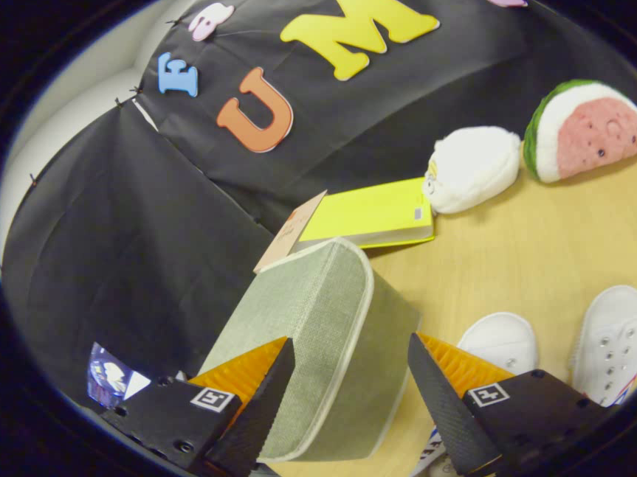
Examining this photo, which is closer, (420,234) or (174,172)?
(420,234)

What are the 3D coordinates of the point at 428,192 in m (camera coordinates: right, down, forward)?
(0.182, -0.091, 0.361)

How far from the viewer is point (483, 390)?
0.054 metres

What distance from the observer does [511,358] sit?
0.133 metres

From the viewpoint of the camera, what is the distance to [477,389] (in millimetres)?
56

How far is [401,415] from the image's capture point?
0.167 metres

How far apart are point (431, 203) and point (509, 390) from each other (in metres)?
0.370

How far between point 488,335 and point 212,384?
238 mm

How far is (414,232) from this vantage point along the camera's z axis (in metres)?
0.374

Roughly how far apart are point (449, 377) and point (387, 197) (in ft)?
1.395

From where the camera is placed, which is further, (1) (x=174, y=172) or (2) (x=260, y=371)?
(1) (x=174, y=172)

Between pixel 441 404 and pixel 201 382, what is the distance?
108 millimetres

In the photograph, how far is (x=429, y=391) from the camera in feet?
0.269

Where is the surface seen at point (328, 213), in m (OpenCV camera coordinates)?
(0.022, -0.063, 0.517)

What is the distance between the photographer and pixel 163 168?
87.5 centimetres

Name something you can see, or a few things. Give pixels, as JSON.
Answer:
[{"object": "storage box", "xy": [322, 339]}, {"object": "wooden table", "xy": [536, 257]}]

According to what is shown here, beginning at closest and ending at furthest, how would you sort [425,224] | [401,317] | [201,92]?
[401,317], [425,224], [201,92]

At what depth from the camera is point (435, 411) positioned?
6.9cm
